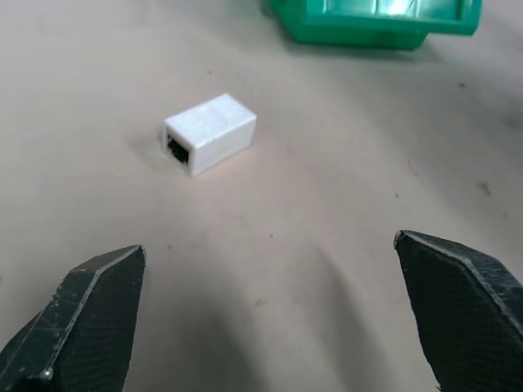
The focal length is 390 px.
### how wide the small white block seen at <201, 135> is? A rough figure will do.
I'd estimate 24 mm.

### What's the span of the small white block seen at <201, 135> along its longest direction? A rough figure will do.
Estimated 37 mm.

